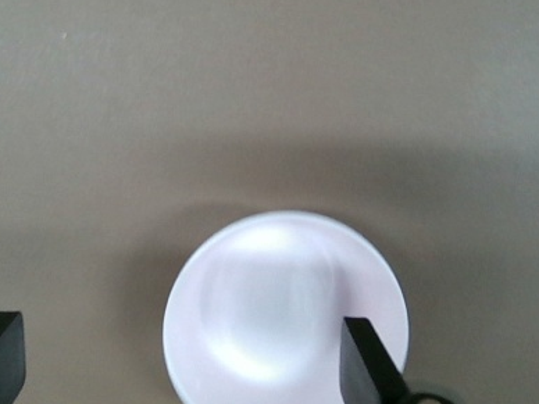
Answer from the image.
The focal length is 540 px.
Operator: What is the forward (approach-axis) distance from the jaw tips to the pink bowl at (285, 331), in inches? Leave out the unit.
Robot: 5.2
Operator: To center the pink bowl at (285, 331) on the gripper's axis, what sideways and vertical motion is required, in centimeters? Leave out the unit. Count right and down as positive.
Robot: [+4.8, +5.4]
